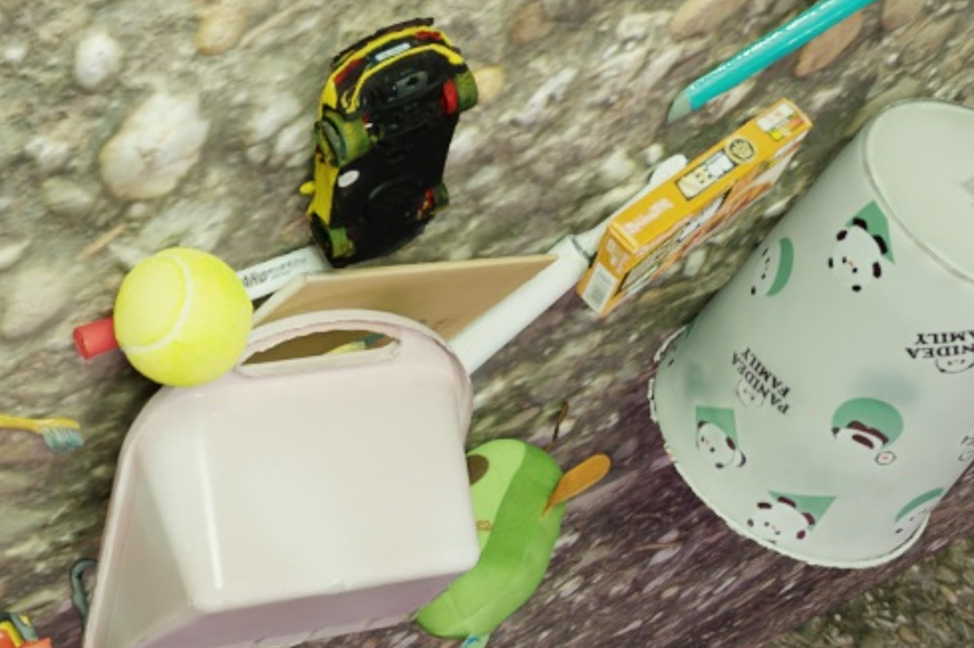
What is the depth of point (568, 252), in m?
1.09
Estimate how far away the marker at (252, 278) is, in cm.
91.1
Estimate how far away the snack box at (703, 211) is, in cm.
107.6
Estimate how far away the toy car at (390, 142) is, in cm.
83.9
